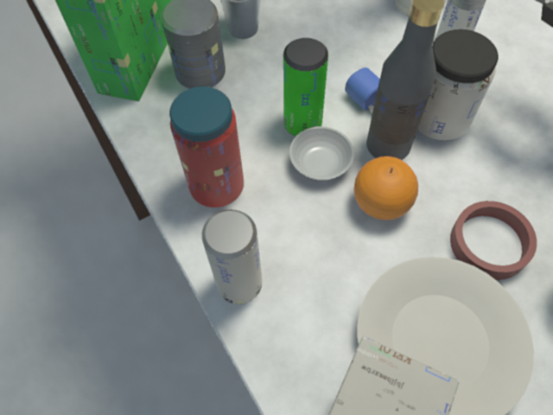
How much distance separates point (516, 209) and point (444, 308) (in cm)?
15.2

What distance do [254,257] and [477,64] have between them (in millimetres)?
345

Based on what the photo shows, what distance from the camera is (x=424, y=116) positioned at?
27.21 inches

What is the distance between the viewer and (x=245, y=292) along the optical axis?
579 mm

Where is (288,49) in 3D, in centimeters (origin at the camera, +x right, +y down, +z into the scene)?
(1.4, -18.3, 62.1)

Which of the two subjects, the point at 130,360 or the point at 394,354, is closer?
the point at 394,354

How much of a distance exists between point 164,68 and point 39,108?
125.9 cm

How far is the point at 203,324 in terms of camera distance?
146.7cm

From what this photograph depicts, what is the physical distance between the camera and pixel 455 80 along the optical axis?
2.037ft

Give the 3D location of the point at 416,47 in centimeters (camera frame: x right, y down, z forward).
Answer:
(14.4, -16.4, 54.6)

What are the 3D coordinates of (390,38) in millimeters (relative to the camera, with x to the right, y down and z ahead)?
(174, -257, 814)

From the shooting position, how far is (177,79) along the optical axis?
77.1 centimetres

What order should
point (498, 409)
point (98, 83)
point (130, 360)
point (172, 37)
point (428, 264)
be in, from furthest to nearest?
point (130, 360) → point (98, 83) → point (172, 37) → point (428, 264) → point (498, 409)

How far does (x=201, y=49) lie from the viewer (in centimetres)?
70.1

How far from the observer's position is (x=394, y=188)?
0.60m

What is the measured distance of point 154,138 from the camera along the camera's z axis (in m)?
0.73

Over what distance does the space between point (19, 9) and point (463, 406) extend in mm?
2207

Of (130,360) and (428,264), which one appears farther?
(130,360)

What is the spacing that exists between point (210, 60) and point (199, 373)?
0.94 meters

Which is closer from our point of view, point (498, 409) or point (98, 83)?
point (498, 409)

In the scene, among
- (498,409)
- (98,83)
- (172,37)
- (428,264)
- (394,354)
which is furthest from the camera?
(98,83)

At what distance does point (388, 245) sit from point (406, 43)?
23.4 cm

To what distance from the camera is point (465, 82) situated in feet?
2.03
